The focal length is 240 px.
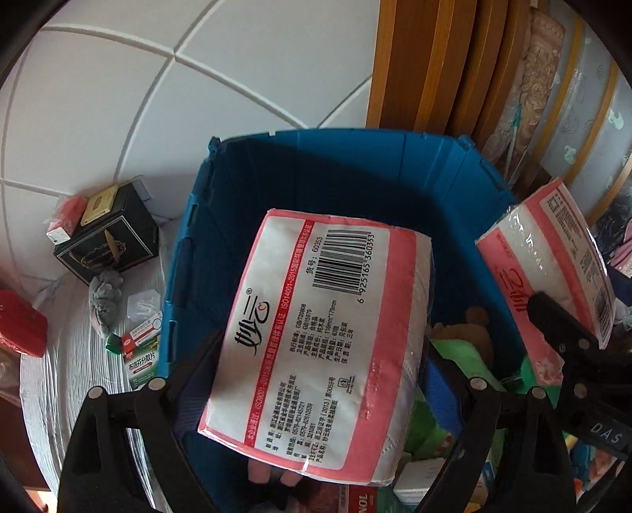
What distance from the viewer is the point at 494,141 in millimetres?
581

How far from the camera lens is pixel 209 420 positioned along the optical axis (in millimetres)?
81

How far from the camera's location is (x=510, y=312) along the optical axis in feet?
0.795

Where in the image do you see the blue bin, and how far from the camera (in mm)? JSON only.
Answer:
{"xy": [356, 174], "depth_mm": 362}

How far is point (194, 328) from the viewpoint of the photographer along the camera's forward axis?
16.7 cm

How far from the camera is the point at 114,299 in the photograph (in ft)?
1.442

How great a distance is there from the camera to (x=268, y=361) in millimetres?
89

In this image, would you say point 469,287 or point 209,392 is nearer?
point 209,392

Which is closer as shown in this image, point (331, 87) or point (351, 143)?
point (351, 143)

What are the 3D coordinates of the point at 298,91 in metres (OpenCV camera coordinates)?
(-0.041, -0.413, 0.461)

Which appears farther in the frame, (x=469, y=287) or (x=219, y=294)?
(x=469, y=287)

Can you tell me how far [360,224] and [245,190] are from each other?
0.929ft

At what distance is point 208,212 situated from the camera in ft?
0.744

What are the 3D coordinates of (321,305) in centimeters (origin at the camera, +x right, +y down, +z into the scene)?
(0.3, 1.5, 9.4)

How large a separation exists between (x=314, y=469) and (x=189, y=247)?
18.3 cm

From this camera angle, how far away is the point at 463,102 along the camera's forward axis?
45.0 centimetres

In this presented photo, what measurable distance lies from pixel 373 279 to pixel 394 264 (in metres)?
0.012

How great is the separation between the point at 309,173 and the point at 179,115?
1.134ft
